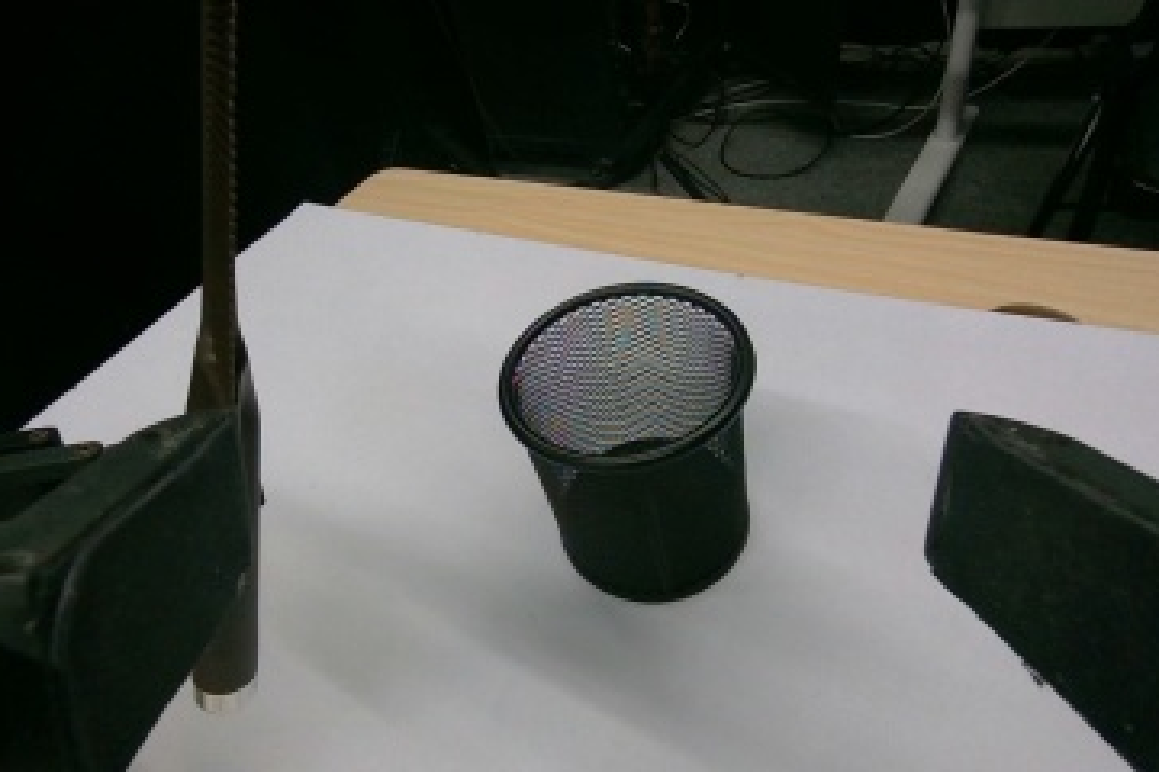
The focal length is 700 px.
will need to grip the cup near column 632, row 365, how wide is it About 3.0 in
So how long's the cup near column 632, row 365? About 5.0 in
What depth does the camera see the cup near column 632, row 365 at? About 11.4 in
